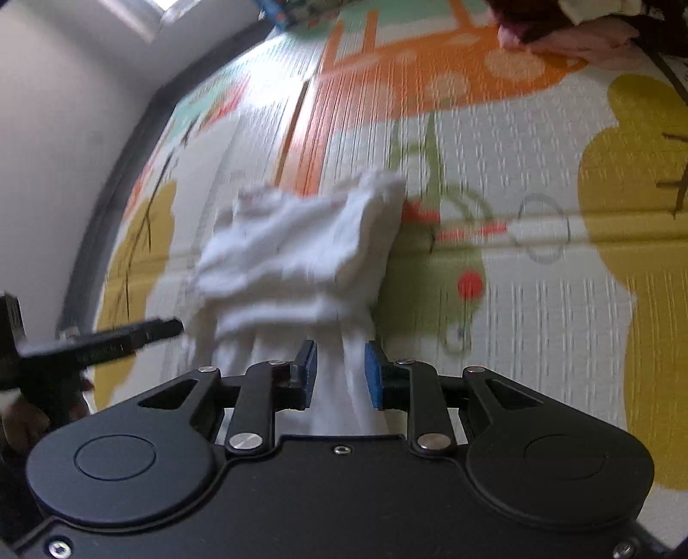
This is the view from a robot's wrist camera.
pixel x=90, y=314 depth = 45.8 in
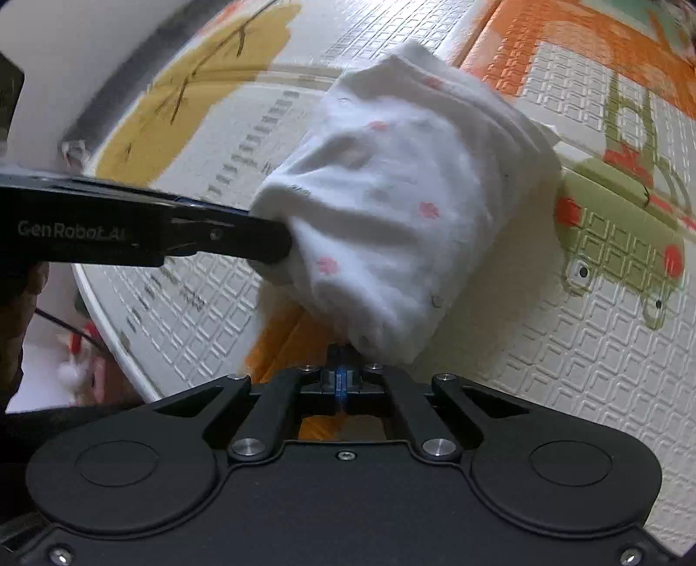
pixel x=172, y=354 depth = 8.1 in
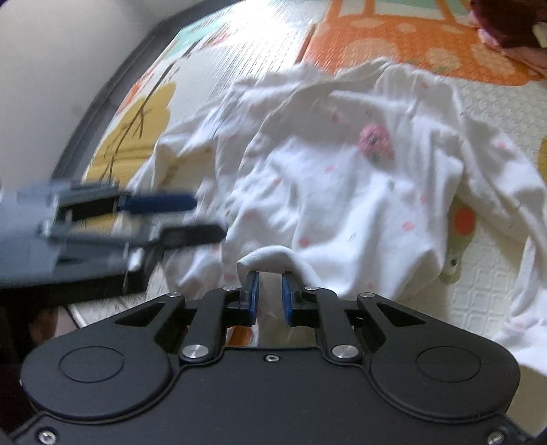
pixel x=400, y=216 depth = 6.2 in
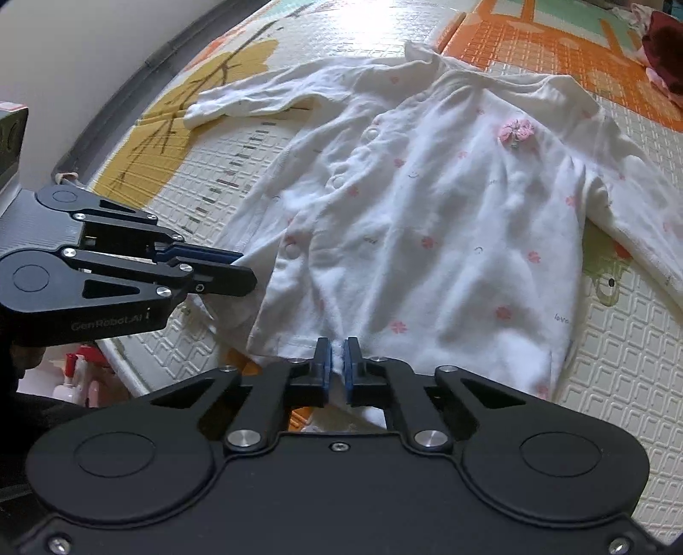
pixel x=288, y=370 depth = 3.6 in
